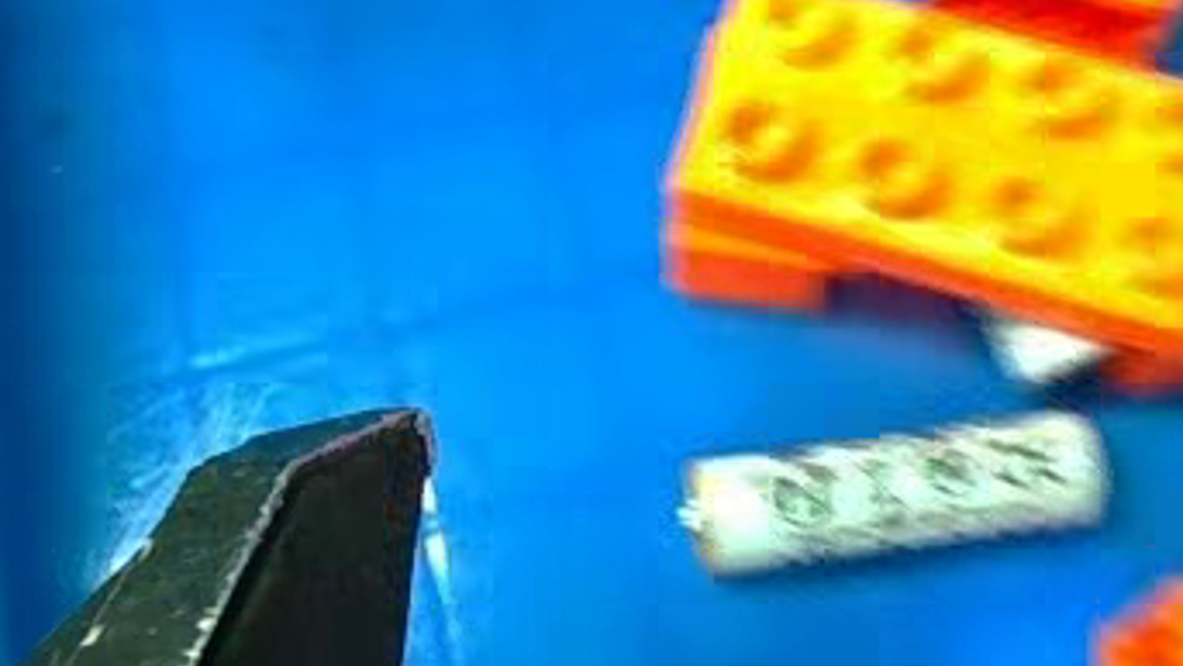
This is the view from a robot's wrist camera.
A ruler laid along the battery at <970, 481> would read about 0.05 m.
